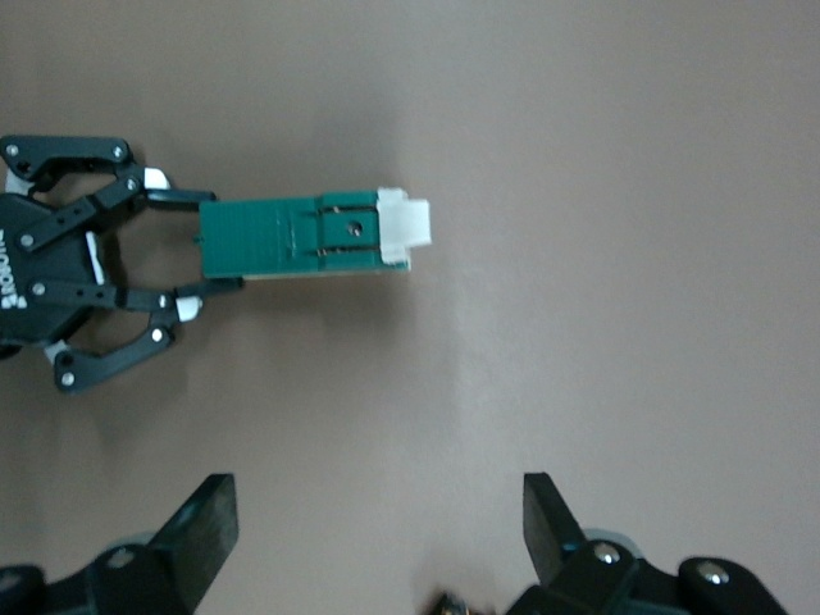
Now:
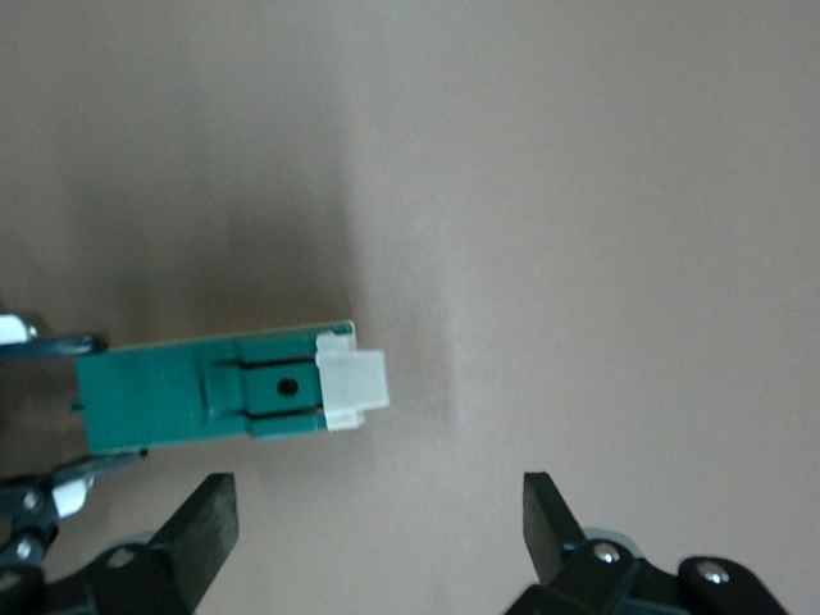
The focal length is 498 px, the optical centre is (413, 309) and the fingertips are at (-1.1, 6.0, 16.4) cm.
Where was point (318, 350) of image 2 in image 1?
[379, 199]
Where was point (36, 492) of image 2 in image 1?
[166, 296]
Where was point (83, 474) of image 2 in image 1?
[198, 292]
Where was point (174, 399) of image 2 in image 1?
[268, 238]
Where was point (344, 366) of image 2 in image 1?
[397, 212]
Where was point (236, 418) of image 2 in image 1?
[312, 256]
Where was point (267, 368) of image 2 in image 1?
[340, 212]
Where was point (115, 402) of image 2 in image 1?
[225, 238]
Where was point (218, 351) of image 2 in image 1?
[302, 205]
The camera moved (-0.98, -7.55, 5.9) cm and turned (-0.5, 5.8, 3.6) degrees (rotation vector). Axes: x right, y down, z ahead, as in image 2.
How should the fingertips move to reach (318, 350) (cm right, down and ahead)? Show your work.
Same point in image 1: (379, 199)
Lens distortion: small
With the camera's turn undone = (379, 199) rotated by (0.5, -5.8, -3.6) degrees = (321, 197)
Parallax in y = 197 - 350 = -153 px
Pixels from centre = 197 - 309 = -112 px
Depth = (focal length * move down - pixels from centre * move ahead) / parallax = (498 * (-7.55) - (-112) * 5.9) / (-153) = (-3759.9 - (-660.8)) / (-153) = -3099.1 / (-153) = 20.3 cm
Right of the camera = (x - centre x) * depth / focal length = (318 - 413) * 20.3 / 498 = -3.9 cm
Down from the camera = (y - centre y) * depth / focal length = (350 - 309) * 20.3 / 498 = 1.7 cm
Offset = (right, down, depth) - fingertips = (-3.9, 1.7, 20.3) - (-1.1, 6.0, 16.4) = (-2.8, -4.3, 3.9) cm
Would the fingertips close on that exact spot? no
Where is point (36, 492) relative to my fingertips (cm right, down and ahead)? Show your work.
Same point in image 1: (166, 296)
Lens distortion: small
With the camera's turn undone = (166, 296) rotated by (0.5, -5.8, -3.6) degrees = (99, 309)
Parallax in y = 309 - 492 = -183 px
Pixels from centre = 309 - 309 = 0 px
Depth = (focal length * move down - pixels from centre * move ahead) / parallax = (498 * (-7.55) - 0 * 5.9) / (-183) = (-3759.9 - 0) / (-183) = -3759.9 / (-183) = 20.5 cm
Right of the camera ≈ -15.7 cm
Down from the camera ≈ 7.6 cm
Offset = (right, down, depth) - fingertips = (-15.7, 7.6, 20.5) - (-1.1, 6.0, 16.4) = (-14.6, 1.6, 4.1) cm
Would the fingertips close on that exact spot? no
